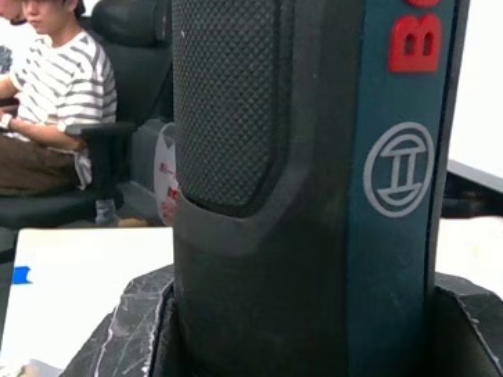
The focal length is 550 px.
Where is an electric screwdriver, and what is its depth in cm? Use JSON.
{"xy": [320, 3], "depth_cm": 5.5}
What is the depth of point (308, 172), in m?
0.060
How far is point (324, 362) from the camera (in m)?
0.068
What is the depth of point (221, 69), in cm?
6.2
